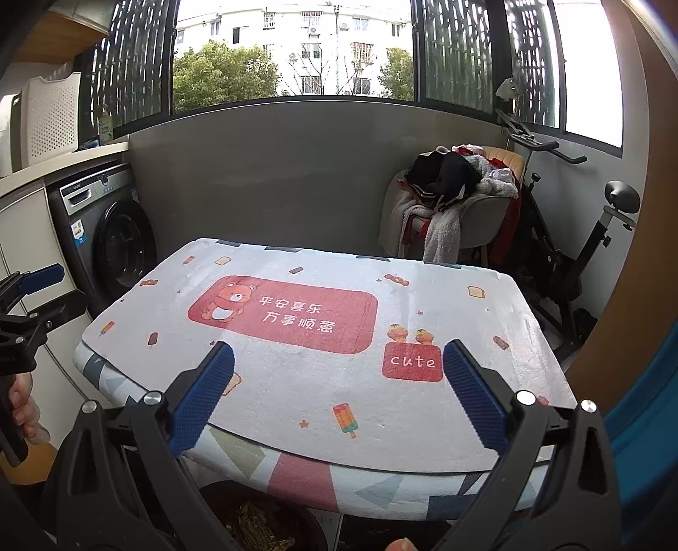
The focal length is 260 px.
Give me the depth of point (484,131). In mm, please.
1311mm
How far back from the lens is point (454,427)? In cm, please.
27.0cm
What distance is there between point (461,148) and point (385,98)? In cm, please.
58.5cm
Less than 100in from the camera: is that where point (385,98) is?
Yep
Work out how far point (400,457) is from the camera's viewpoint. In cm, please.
24.2cm
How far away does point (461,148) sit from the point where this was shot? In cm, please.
103.2cm
